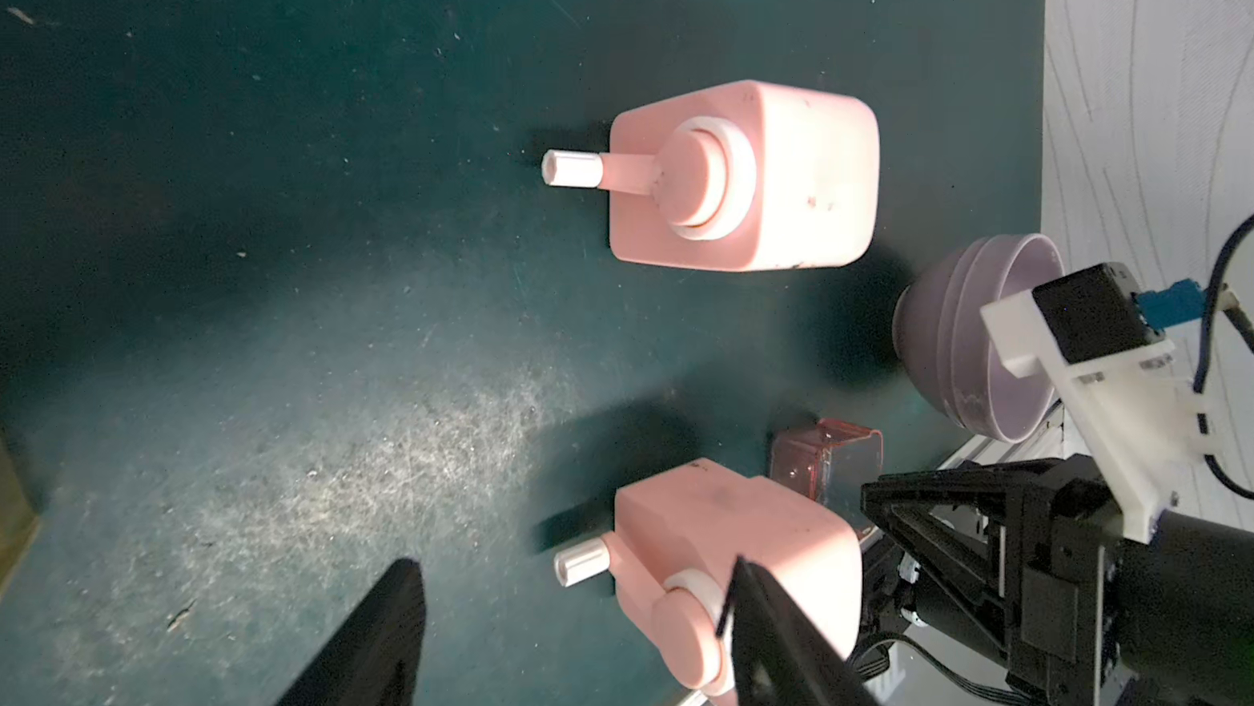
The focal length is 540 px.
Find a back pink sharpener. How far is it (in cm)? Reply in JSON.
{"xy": [699, 516], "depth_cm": 20.4}
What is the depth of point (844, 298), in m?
0.315
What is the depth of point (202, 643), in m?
0.153
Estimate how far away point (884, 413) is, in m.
0.351
